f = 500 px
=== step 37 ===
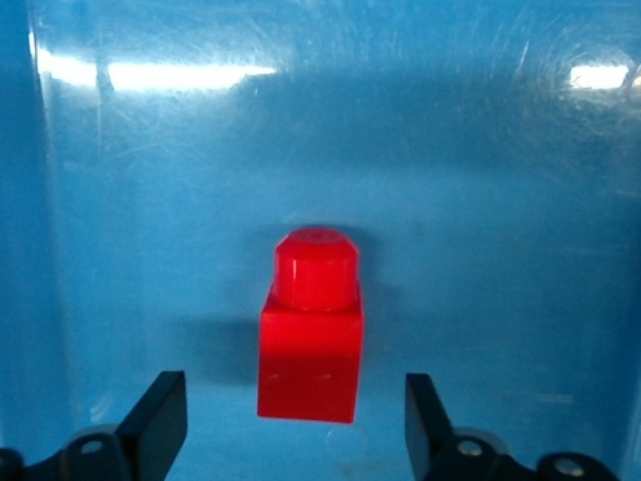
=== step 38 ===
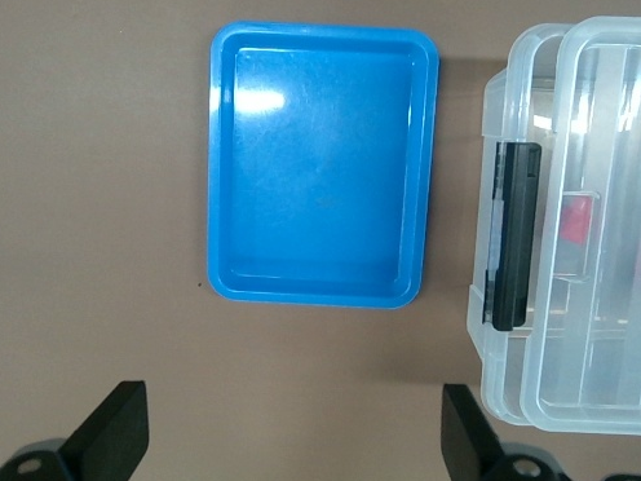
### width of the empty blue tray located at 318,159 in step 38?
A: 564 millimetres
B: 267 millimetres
B

